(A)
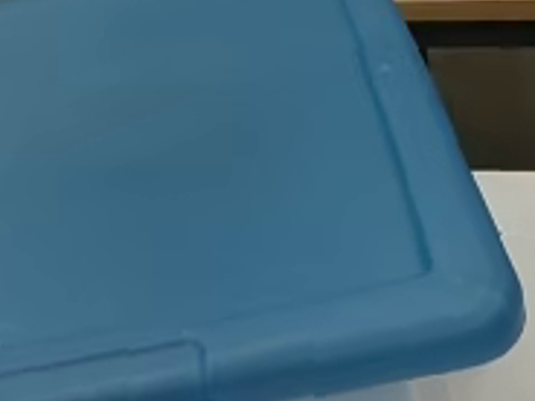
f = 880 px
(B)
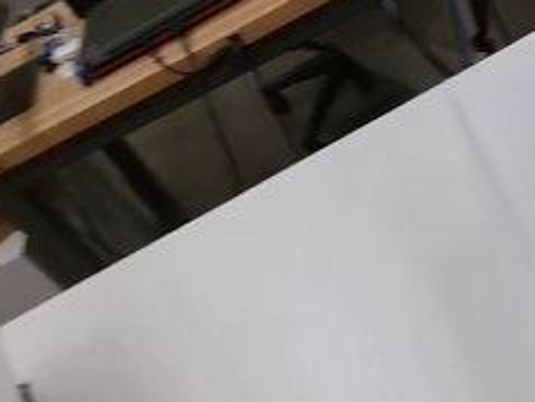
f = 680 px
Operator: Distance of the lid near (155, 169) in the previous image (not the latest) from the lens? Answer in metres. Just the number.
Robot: 0.384
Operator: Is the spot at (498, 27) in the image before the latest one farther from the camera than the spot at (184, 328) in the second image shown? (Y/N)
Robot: Y.
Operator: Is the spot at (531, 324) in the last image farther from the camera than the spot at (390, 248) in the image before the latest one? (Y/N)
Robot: Y.
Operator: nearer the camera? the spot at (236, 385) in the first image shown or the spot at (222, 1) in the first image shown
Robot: spot at (236, 385) in the first image shown
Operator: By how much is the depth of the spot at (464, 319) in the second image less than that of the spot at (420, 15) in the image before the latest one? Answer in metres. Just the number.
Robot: 0.751
